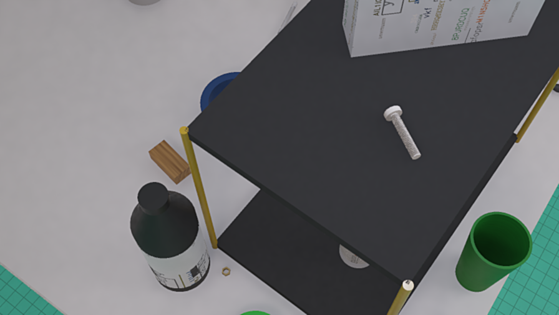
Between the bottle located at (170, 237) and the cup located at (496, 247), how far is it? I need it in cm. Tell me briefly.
37.8 centimetres or so.
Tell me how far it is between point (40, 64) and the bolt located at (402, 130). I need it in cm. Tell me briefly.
About 61.4 centimetres.
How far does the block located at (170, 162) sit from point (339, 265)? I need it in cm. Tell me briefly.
My estimate is 25.7 centimetres.
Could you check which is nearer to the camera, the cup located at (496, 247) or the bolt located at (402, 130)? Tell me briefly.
Pretty sure it's the bolt.
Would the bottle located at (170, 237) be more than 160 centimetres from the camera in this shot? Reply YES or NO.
NO.
